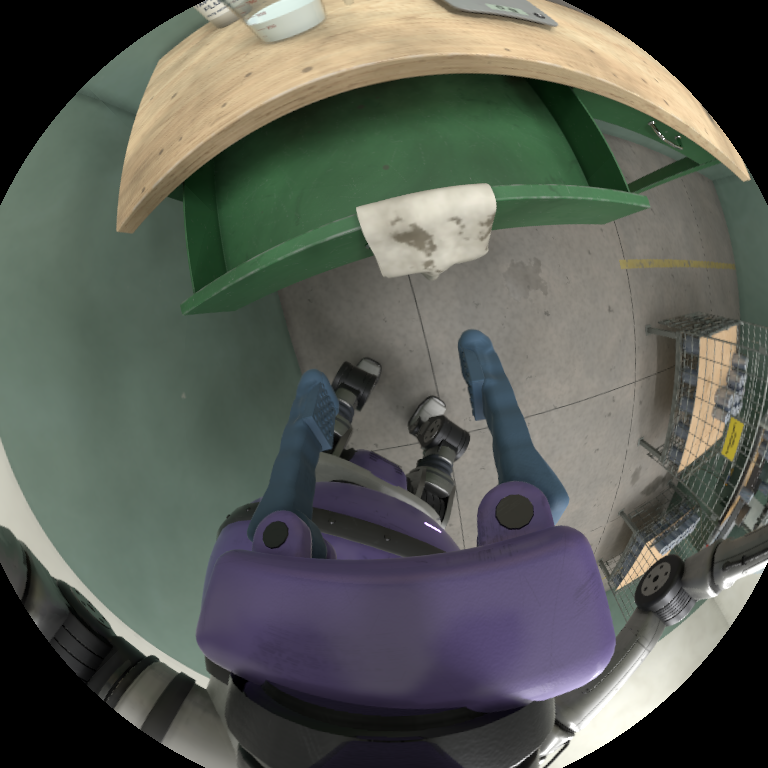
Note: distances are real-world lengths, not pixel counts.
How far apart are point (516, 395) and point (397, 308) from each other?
0.676 meters

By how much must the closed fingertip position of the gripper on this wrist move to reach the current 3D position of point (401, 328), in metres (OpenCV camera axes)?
(0.069, -0.230, 0.930)

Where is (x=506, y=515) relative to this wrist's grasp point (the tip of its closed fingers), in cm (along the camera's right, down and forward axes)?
(2.2, 3.5, -8.8)

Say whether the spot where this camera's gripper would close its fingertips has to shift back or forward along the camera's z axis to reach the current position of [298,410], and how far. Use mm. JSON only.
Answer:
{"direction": "back", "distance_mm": 20}

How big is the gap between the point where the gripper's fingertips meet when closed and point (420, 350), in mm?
969

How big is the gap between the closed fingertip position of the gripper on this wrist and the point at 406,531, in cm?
21.6

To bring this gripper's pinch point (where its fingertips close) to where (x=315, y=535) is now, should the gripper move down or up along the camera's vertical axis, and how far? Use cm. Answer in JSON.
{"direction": "down", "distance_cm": 5.3}

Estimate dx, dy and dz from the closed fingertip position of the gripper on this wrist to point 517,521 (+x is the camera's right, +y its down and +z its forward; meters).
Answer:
(0.024, 0.036, -0.090)

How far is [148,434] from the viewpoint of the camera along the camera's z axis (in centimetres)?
37.5

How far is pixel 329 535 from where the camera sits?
0.724ft

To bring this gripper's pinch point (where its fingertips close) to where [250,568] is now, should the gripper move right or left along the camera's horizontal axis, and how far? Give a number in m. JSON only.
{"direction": "left", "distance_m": 0.035}

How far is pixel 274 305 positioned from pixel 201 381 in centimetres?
57.6

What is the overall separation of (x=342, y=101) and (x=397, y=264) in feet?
1.165

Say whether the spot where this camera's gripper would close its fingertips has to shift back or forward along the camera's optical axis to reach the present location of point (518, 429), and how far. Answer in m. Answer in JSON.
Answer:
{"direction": "back", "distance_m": 0.066}

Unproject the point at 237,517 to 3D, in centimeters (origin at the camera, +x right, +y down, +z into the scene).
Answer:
(-17.4, 15.9, 24.0)

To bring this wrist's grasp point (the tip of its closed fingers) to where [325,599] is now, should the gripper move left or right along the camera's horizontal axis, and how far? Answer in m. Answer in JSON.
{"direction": "left", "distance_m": 0.016}

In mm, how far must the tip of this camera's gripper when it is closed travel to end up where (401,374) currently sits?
989

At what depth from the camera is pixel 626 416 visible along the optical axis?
102.5cm

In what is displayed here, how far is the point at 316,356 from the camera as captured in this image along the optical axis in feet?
3.752

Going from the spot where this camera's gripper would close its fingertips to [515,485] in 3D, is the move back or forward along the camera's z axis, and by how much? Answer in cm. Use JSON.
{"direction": "back", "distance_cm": 8.2}
